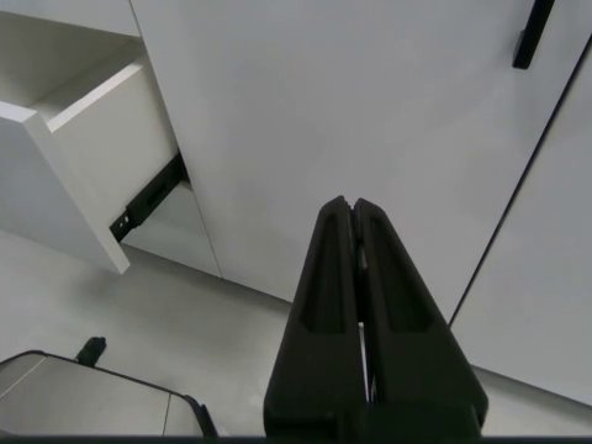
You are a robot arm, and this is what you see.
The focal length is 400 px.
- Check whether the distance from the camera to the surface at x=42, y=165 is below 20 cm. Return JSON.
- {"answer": false}
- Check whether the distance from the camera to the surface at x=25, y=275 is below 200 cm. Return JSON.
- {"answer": true}
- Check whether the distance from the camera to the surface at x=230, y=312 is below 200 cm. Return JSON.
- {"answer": true}
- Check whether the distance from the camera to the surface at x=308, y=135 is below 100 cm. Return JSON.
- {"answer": true}
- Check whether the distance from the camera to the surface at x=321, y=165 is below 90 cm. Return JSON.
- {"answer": true}
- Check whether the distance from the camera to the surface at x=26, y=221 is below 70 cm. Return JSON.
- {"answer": true}
